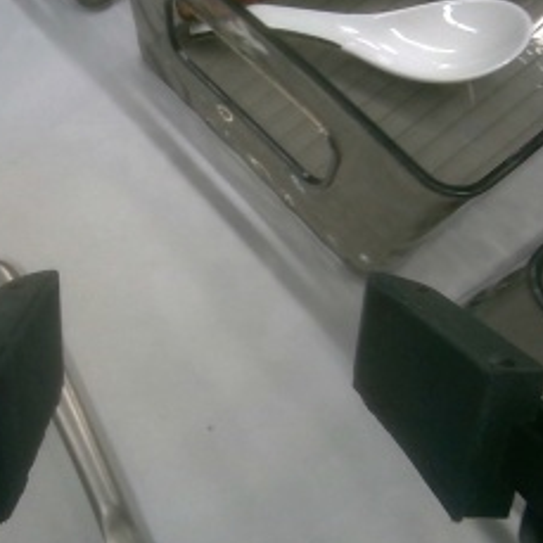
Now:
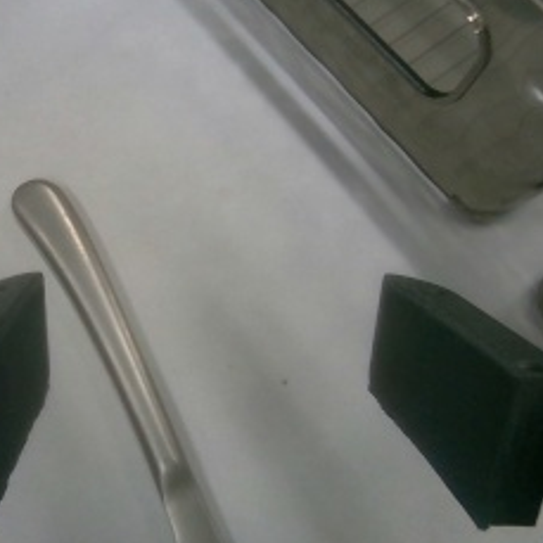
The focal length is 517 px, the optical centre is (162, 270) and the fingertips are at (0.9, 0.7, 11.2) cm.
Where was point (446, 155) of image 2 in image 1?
[336, 226]
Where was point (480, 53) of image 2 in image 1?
[332, 154]
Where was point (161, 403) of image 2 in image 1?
[102, 452]
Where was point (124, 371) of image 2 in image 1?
[69, 425]
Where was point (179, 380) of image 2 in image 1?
[118, 431]
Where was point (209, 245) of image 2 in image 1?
[142, 309]
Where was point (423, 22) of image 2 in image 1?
[298, 126]
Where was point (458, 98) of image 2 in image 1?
[329, 185]
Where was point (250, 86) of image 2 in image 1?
[174, 171]
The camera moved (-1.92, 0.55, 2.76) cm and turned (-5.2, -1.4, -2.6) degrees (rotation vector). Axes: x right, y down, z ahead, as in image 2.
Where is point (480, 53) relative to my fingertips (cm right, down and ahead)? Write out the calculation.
Same point in image 1: (332, 154)
Lens distortion: small
Without the rotation = (332, 154) rotated by (5.2, 1.4, 2.6) degrees = (357, 111)
Shift in x = 357 - 480 = -123 px
Pixels from centre = 357 - 162 = 195 px
Depth = (focal length * move right - pixels from centre * move ahead) / shift = (517 * (-1.92) - 195 * 2.76) / (-123) = (-992.64 - 538.2) / (-123) = -1530.84 / (-123) = 12.4 cm
Right of the camera = (x - centre x) * depth / focal length = (480 - 162) * 12.4 / 517 = 7.6 cm
Down from the camera = (y - centre y) * depth / focal length = (53 - 270) * 12.4 / 517 = -5.2 cm
Offset = (right, down, depth) - fingertips = (7.6, -5.2, 12.4) - (0.9, 0.7, 11.2) = (6.7, -5.9, 1.2) cm
Between the fingers? no
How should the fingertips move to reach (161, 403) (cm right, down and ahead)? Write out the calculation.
Same point in image 1: (102, 452)
Lens distortion: small
Without the rotation = (102, 452) rotated by (5.2, 1.4, 2.6) degrees = (109, 398)
Shift in x = 109 - 161 = -52 px
Pixels from centre = 109 - 162 = -53 px
Depth = (focal length * move right - pixels from centre * move ahead) / shift = (517 * (-1.92) - (-53) * 2.76) / (-52) = (-992.64 - (-146.28)) / (-52) = -846.36 / (-52) = 16.3 cm
Right of the camera = (x - centre x) * depth / focal length = (161 - 162) * 16.3 / 517 = 0.0 cm
Down from the camera = (y - centre y) * depth / focal length = (403 - 270) * 16.3 / 517 = 4.2 cm
Offset = (right, down, depth) - fingertips = (0.0, 4.2, 16.3) - (0.9, 0.7, 11.2) = (-0.9, 3.5, 5.1) cm
Between the fingers? no
